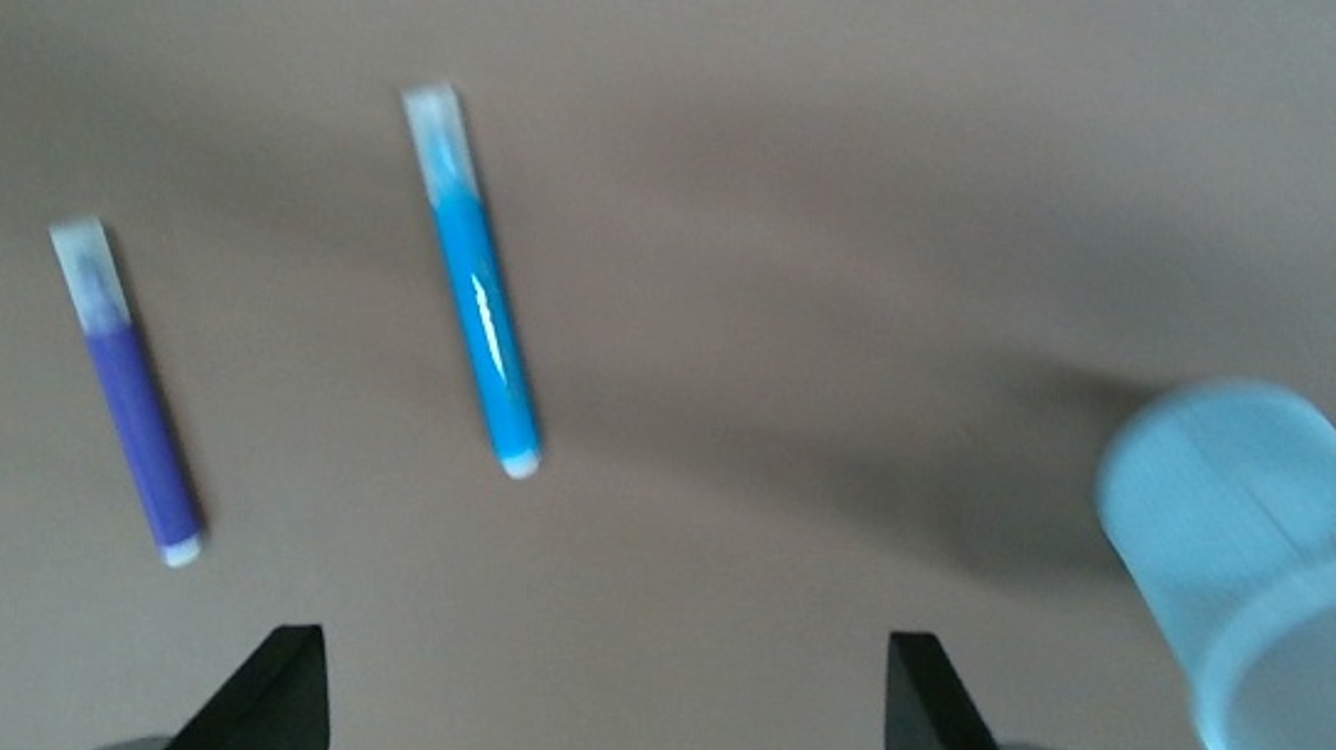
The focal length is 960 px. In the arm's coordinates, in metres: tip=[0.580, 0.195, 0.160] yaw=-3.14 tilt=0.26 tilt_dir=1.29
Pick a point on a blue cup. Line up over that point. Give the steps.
Blue cup: at (1302, 613)
Spot straight below the gripper: (678, 312)
Offset right in the picture ≈ 0.162 m
Offset up in the picture ≈ -0.042 m
Picture right, in the arm's axes = (cos(yaw), sin(yaw)) = (cos(-3.14), sin(-3.14)) = (-1.000, -0.002)
Picture up, in the arm's axes = (-sin(yaw), cos(yaw)) = (0.002, -1.000)
Move = offset right × picture right + offset up × picture up = 0.162 × (-1.000, -0.002) + (-0.042) × (0.002, -1.000) = (-0.162, 0.042) m
Target = tip + move = (0.580, 0.195) + (-0.162, 0.042) = (0.418, 0.237) m
Length of the move = √((-0.162)² + 0.042²) = 0.167 m
Lined up before the move (within 0.02 m)? 0.167 ≥ 0.02, so no
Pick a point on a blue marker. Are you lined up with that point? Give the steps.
Blue marker: at (476, 279)
Spot straight below the gripper: (678, 312)
Offset right in the picture ≈ -0.064 m
Offset up in the picture ≈ 0.015 m
Picture right, in the arm's axes = (cos(yaw), sin(yaw)) = (cos(-3.14), sin(-3.14)) = (-1.000, -0.002)
Picture up, in the arm's axes = (-sin(yaw), cos(yaw)) = (0.002, -1.000)
Move = offset right × picture right + offset up × picture up = -0.064 × (-1.000, -0.002) + 0.015 × (0.002, -1.000) = (0.064, -0.015) m
Target = tip + move = (0.580, 0.195) + (0.064, -0.015) = (0.644, 0.180) m
Length of the move = √(0.064² + (-0.015)²) = 0.066 m
Lined up (within 0.02 m)? 0.066 ≥ 0.02, so no
